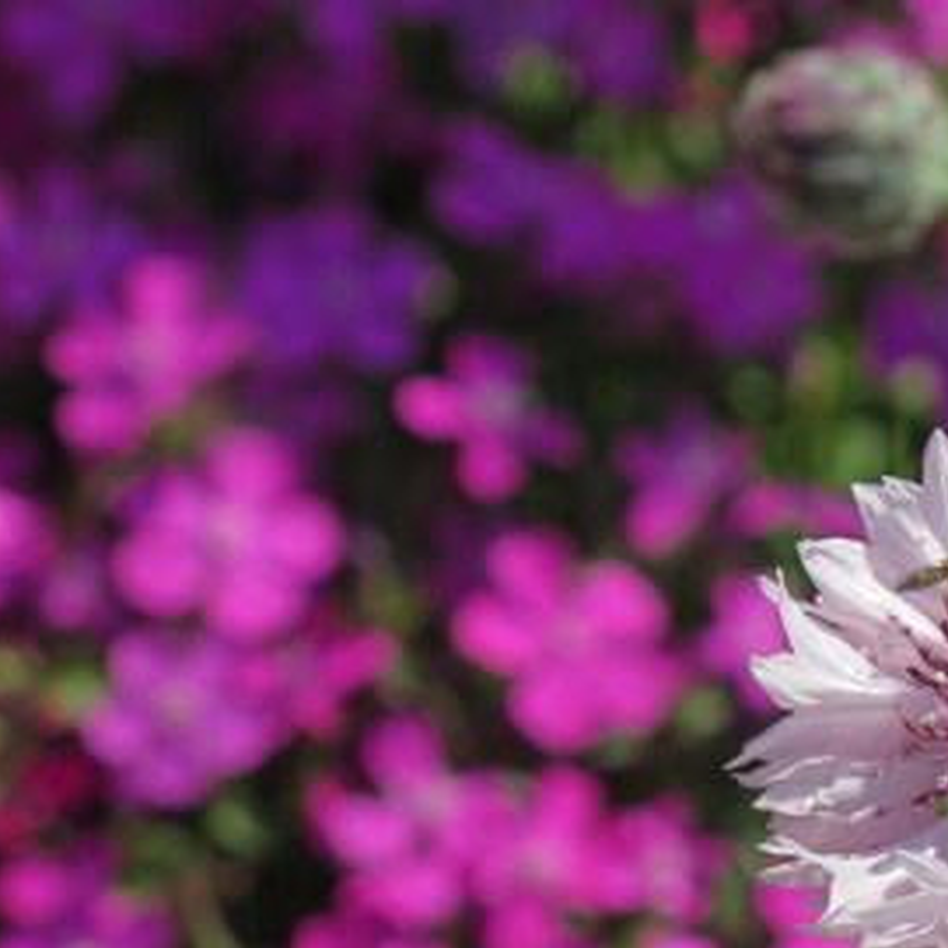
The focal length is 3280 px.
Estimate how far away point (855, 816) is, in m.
0.192
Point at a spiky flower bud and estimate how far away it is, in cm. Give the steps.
Pixel: (848, 145)
Edge pixels: (750, 85), (939, 197)
Apparent size = √((939 − 750)² + (197 − 85)²) = 220 px
Physical size ≈ 1.5 cm
Depth = focal length × physical size ÷ apparent size = 3280 × 1.5 ÷ 220 = 22.4 cm
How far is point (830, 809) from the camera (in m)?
0.192
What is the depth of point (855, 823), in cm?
19.2
